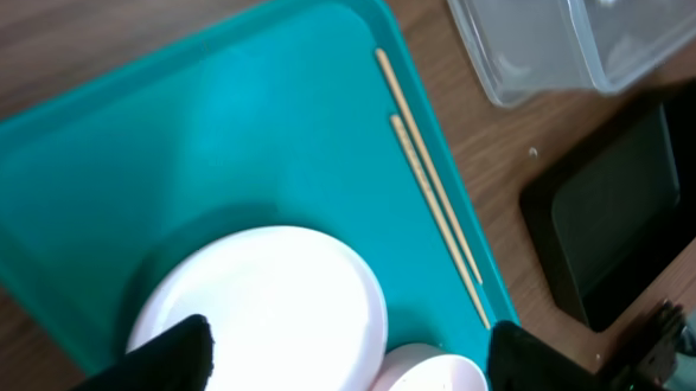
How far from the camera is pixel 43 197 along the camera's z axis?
0.755ft

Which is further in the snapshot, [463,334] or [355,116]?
[463,334]

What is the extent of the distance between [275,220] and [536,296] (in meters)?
0.309

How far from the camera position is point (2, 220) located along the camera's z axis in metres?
0.222

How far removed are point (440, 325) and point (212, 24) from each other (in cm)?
31.7

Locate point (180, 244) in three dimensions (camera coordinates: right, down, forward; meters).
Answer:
(-0.115, 0.034, 0.265)

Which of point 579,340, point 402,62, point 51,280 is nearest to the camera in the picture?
point 51,280

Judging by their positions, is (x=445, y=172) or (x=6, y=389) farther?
(x=445, y=172)

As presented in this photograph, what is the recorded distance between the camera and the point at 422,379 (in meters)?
0.335

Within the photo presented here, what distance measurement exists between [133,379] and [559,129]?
0.439 m

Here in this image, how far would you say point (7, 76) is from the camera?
8.67 inches

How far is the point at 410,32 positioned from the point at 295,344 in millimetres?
270

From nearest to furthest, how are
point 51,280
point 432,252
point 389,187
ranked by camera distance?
1. point 51,280
2. point 389,187
3. point 432,252

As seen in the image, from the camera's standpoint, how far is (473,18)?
0.339m

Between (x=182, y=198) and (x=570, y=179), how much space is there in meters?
0.342

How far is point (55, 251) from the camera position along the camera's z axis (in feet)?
0.772

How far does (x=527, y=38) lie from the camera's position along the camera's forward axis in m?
0.344

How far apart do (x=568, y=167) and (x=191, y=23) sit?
0.360 meters

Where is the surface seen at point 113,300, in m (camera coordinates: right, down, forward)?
(-0.154, 0.069, 0.251)

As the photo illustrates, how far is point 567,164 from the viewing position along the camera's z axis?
1.287 ft

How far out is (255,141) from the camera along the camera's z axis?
277 mm

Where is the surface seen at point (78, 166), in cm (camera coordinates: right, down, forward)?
(-16.5, -1.8, 23.6)

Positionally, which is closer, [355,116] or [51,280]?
[51,280]
